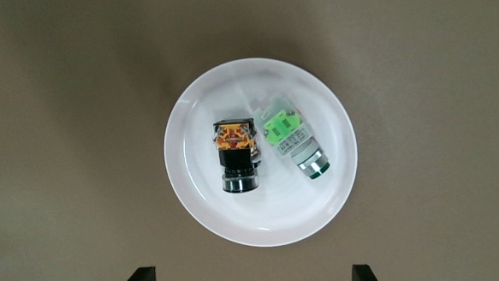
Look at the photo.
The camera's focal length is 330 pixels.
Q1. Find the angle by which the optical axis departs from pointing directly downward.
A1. 17°.

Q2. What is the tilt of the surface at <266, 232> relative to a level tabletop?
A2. 25°.

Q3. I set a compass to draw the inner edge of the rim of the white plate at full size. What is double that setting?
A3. 17 cm.

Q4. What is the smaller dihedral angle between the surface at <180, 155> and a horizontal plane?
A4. 28°.

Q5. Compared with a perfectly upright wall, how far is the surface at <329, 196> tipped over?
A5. 68°.

